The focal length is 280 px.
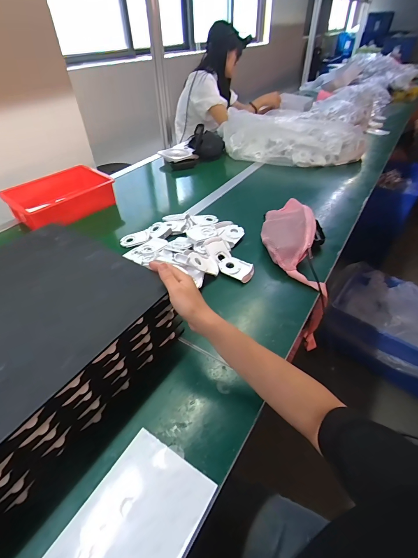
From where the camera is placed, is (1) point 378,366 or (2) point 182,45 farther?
(2) point 182,45

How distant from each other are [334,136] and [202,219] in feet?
2.523

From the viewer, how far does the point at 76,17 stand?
1813mm

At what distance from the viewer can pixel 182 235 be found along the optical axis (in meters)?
0.781

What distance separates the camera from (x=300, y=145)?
1154 mm

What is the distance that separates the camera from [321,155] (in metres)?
1.189

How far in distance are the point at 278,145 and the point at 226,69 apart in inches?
28.92

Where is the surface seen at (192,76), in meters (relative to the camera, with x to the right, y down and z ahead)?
(-0.090, -1.117, 1.546)

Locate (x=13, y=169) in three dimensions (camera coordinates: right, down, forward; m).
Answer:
(-0.834, -0.466, 1.190)

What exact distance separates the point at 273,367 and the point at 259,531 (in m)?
0.284

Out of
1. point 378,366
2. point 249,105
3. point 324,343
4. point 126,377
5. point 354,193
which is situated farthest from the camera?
point 249,105

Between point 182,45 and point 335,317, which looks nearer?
point 335,317

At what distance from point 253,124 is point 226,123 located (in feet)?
0.695

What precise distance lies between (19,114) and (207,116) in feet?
3.055

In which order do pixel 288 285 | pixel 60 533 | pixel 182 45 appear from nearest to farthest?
pixel 60 533, pixel 288 285, pixel 182 45

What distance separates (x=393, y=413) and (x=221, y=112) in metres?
1.735

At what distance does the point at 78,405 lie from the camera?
394 millimetres

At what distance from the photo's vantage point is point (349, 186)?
101.6 centimetres

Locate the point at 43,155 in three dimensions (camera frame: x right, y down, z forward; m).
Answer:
(-0.747, -0.559, 1.262)

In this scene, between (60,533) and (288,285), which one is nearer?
(60,533)

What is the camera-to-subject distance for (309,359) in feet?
4.766

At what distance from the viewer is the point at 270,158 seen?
4.217 ft

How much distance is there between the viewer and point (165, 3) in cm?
203.6
